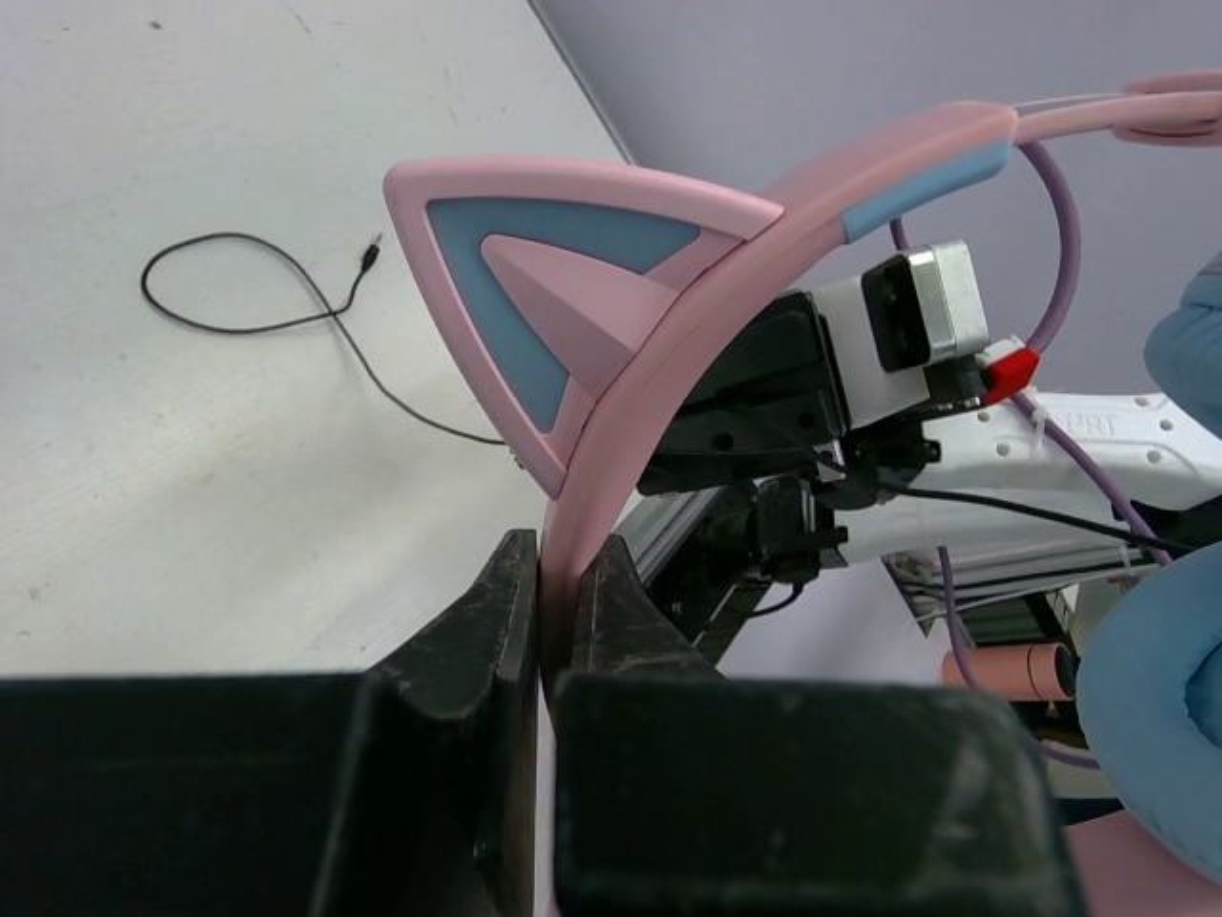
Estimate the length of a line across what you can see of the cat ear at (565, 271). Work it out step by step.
Actual span ~ 3.8 cm
Edges: (428, 161), (648, 338)
Span in pixels = sqrt((648 - 428)**2 + (338 - 161)**2) = 282 px
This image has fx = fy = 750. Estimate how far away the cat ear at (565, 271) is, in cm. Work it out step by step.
Distance from the camera = focal length * actual span / span in pixels = 750 * 3.8 / 282 = 10.1 cm
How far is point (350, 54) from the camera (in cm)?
59.1
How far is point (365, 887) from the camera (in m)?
0.044
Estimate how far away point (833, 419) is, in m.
0.299
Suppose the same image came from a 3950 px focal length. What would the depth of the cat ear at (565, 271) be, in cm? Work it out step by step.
Distance from the camera = focal length * actual span / span in pixels = 3950 * 3.8 / 282 = 53.2 cm
